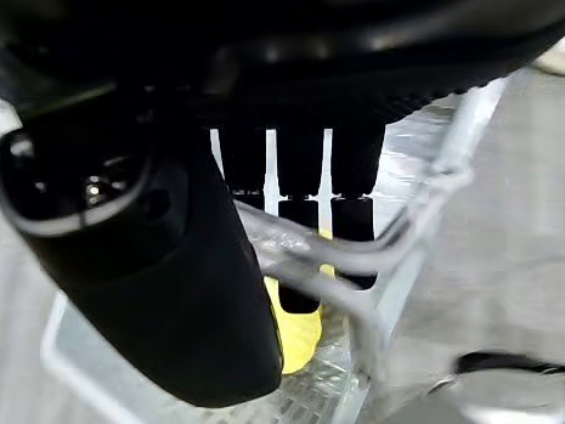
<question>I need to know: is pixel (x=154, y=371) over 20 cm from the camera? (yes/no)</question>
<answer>No.</answer>
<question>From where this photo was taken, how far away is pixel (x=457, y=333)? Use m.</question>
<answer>About 0.619 m.</answer>
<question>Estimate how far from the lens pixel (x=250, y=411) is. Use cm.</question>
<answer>About 31.8 cm.</answer>
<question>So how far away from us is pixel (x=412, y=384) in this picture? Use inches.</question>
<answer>About 23.5 in.</answer>
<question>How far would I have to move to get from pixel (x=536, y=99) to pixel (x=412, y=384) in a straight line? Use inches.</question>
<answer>About 23.1 in.</answer>
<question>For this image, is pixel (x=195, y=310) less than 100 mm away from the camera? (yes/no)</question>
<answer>Yes.</answer>
